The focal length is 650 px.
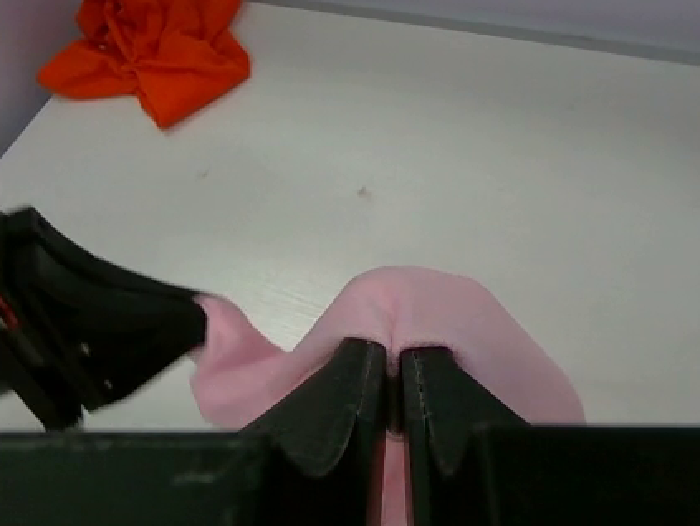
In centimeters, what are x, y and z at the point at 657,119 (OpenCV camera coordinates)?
(31.6, -14.7, 64.2)

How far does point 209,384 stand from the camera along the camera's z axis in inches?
14.20

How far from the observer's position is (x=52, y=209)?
771 mm

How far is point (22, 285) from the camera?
289 millimetres

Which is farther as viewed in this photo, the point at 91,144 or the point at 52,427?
the point at 91,144

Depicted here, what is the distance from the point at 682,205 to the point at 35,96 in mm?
815

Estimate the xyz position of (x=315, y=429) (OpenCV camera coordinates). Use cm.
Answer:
(-0.4, 2.0, 8.2)

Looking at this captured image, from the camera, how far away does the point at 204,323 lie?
1.179 feet

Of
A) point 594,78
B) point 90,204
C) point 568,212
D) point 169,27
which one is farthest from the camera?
point 169,27

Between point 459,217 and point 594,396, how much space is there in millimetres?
213

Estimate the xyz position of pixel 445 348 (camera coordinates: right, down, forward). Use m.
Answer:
(0.017, 0.015, 0.116)

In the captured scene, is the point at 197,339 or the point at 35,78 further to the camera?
the point at 35,78

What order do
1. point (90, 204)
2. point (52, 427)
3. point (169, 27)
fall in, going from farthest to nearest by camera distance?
point (169, 27) > point (90, 204) > point (52, 427)

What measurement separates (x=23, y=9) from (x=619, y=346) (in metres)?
0.818

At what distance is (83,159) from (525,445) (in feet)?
2.765

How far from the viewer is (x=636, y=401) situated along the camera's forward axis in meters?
0.514

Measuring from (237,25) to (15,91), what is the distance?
0.302 metres

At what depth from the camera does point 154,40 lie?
0.821 metres

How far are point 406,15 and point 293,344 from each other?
1.482ft

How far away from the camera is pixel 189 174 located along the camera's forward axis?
750 millimetres

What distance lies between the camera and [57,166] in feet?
2.648

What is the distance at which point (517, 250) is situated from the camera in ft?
1.990
